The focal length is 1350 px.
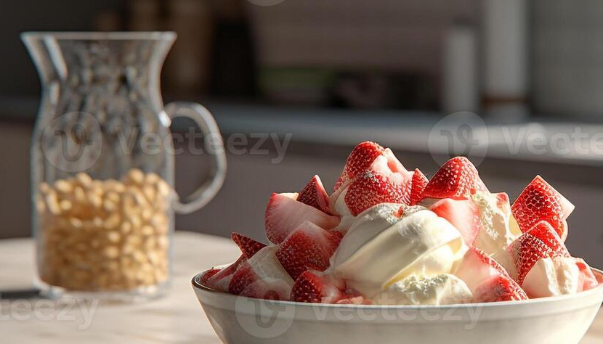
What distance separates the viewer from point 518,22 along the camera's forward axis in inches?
132

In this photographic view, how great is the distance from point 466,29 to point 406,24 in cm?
36

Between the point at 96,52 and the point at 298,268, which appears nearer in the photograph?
the point at 298,268

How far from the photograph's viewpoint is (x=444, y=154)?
8.66 ft

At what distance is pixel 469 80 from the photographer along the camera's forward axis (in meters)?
3.44

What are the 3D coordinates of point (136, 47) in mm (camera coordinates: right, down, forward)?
(-174, -132, 1446)

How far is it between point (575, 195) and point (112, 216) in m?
1.21

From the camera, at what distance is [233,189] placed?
315 centimetres

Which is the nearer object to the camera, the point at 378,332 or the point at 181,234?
the point at 378,332

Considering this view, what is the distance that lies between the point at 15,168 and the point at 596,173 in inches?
77.2

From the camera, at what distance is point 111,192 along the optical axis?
1.40 meters

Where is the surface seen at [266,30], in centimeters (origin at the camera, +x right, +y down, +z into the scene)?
(-11, -45, 427)

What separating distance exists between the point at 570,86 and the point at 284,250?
2541 mm

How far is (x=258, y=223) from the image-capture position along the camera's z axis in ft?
10.1

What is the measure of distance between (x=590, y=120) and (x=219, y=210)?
36.6 inches

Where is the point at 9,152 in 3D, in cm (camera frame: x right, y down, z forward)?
(-82, -5, 387)

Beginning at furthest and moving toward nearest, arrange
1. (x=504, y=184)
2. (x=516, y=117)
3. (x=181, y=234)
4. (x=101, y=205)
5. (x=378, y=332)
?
(x=516, y=117) → (x=504, y=184) → (x=181, y=234) → (x=101, y=205) → (x=378, y=332)

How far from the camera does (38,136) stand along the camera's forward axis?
145 cm

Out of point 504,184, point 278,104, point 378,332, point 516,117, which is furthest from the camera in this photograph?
point 278,104

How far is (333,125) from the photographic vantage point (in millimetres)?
3192

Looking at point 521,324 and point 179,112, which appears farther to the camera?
point 179,112

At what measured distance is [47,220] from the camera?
1411 millimetres

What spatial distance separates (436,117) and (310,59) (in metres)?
0.79
